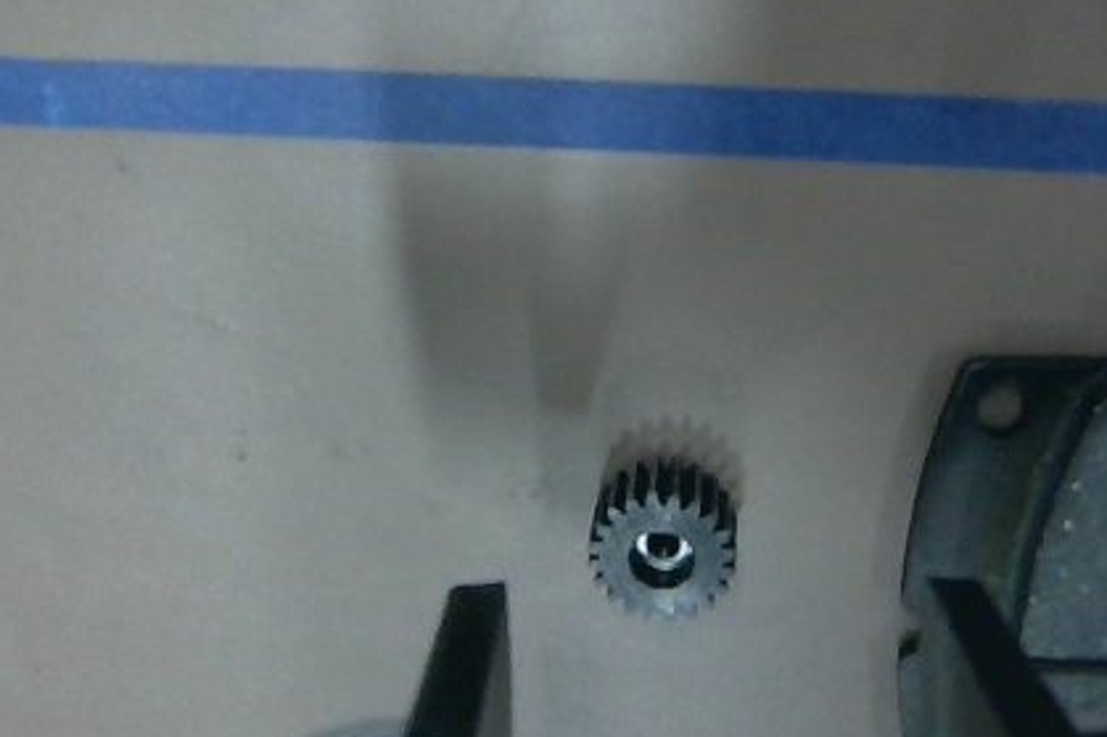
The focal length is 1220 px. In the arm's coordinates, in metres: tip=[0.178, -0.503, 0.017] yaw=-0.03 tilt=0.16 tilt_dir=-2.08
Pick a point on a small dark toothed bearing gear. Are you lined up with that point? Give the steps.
Small dark toothed bearing gear: at (659, 545)
Going straight down, the gripper lands at: (712, 569)
Offset right in the picture ≈ -0.008 m
Offset up in the picture ≈ 0.002 m
Picture right, in the arm's axes = (cos(yaw), sin(yaw)) = (cos(-0.03), sin(-0.03)) = (1.000, -0.030)
Picture up, in the arm's axes = (-sin(yaw), cos(yaw)) = (0.030, 1.000)
Move = offset right * picture right + offset up * picture up = -0.008 * (1.000, -0.030) + 0.002 * (0.030, 1.000) = (-0.008, 0.002) m
New position = tip + move = (0.178, -0.503) + (-0.008, 0.002) = (0.170, -0.501) m
Distance to move = sqrt((-0.008)^2 + 0.002^2) = 0.008 m
Lined up (within 0.02 m)? 0.008 < 0.02, so yes
